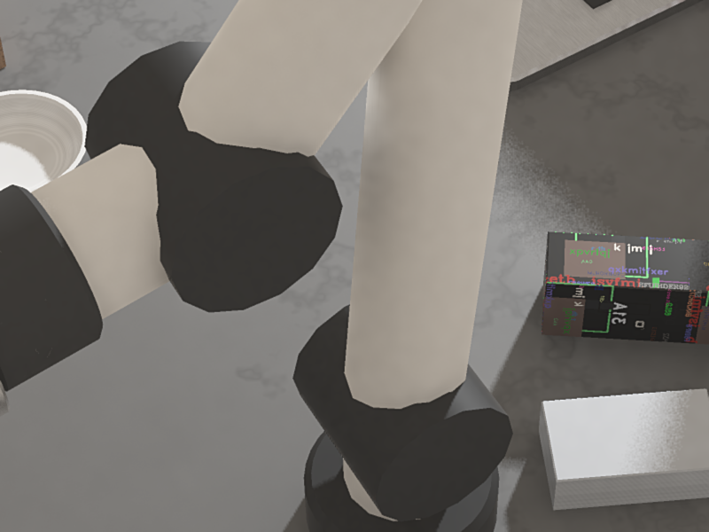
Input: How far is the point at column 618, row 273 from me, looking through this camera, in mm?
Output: 1066
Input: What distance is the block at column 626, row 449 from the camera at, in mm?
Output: 1011
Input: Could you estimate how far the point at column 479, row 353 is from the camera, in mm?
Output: 1089
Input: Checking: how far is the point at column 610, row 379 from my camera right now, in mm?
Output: 1076
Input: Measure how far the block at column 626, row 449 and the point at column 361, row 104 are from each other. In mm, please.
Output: 318
